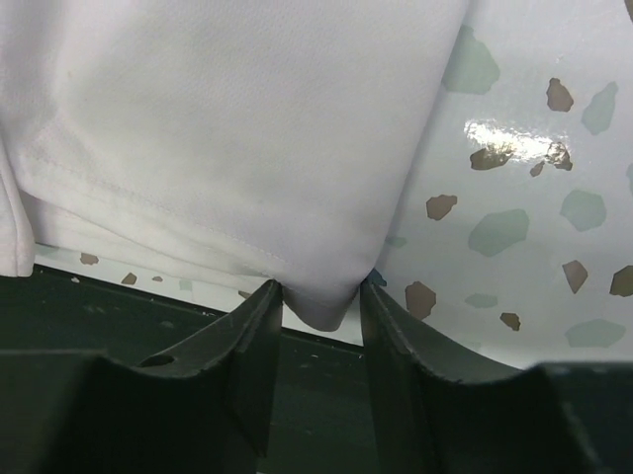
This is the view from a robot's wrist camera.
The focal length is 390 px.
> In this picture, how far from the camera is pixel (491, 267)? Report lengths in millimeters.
139 mm.
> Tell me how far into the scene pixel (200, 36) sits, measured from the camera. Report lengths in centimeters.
11.5 cm.
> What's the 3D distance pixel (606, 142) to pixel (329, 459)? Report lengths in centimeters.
19.0 cm.
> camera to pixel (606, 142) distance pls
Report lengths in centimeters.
11.2 cm.
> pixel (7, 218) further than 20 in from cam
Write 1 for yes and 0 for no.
0
